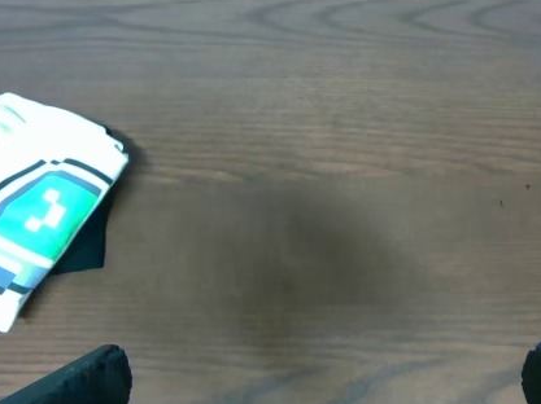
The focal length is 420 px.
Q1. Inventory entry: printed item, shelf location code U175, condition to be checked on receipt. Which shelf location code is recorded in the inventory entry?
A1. The recorded shelf location code is U175.

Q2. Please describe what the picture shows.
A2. The picture shows a brown wood-grain surface with a white item bearing a green and blue design at the left, something dark beneath it, and dark gripper tips at the lower corners.

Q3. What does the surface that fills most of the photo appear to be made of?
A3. Wood or a wood-effect material.

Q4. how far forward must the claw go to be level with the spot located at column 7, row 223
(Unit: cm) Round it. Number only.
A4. 20

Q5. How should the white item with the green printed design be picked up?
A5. It should be gripped gently by its exposed edge and lifted slowly.

